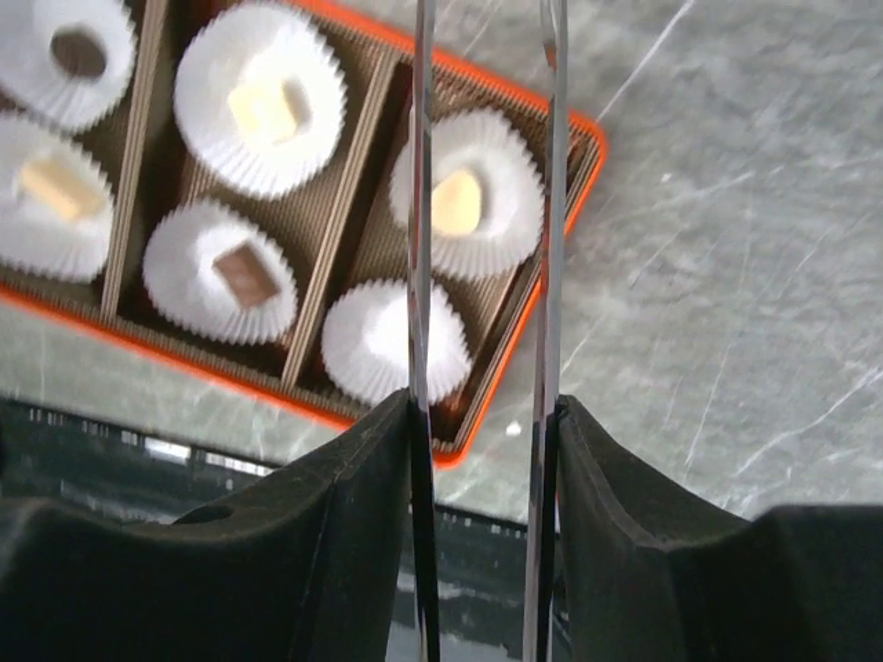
In 3D, how far are the fingertips from the white pleated paper cup at pixel (54, 97)?
A. 170mm
B. 313mm
Answer:
B
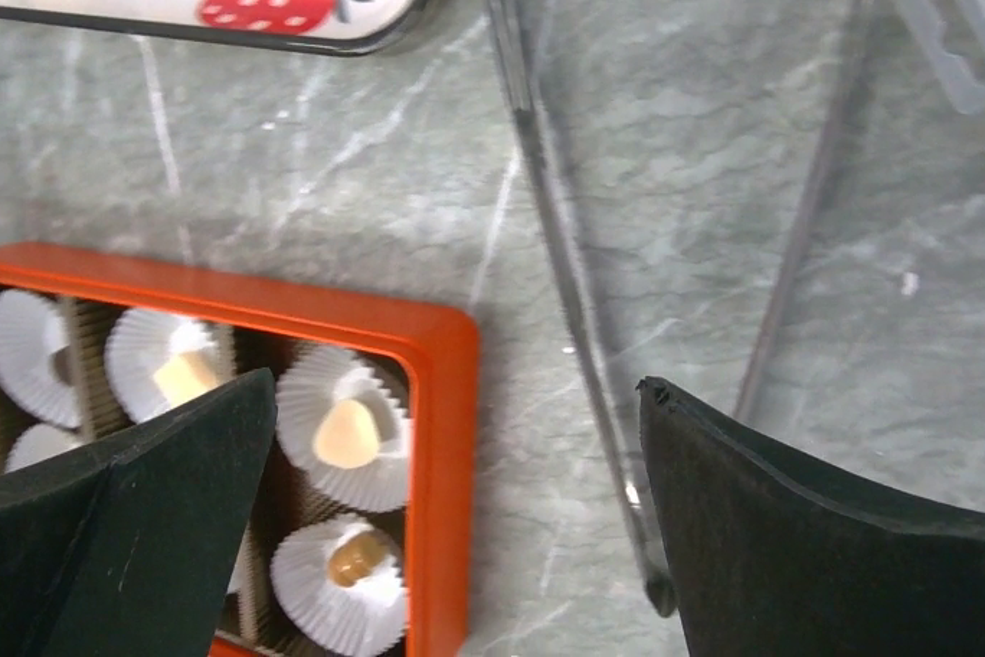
In 3D, how far are the fingertips from the orange box at pixel (421, 336)?
A. 32mm
B. 186mm
C. 58mm
D. 104mm
Answer:
D
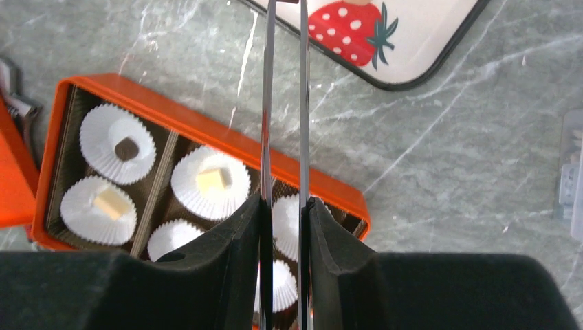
In 3D, how far are the fingertips from the lid at pixel (18, 173)?
A. 762mm
B. 357mm
Answer:
B
